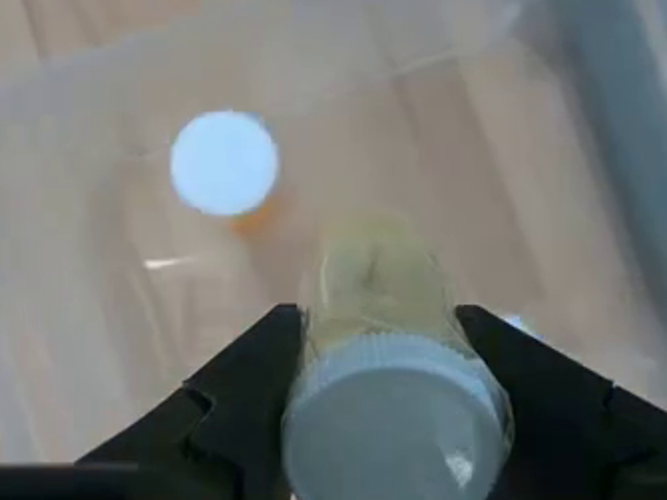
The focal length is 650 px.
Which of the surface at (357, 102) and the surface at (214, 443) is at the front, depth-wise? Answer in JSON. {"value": "surface at (214, 443)"}
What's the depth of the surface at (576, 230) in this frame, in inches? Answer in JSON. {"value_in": 9.0}
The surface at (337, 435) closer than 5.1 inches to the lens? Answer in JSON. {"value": true}
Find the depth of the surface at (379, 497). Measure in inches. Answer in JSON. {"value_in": 2.9}
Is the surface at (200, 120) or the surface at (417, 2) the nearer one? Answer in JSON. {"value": "surface at (200, 120)"}
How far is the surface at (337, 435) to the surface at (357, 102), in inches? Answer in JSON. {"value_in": 6.6}
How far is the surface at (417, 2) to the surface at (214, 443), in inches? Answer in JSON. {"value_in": 7.9}
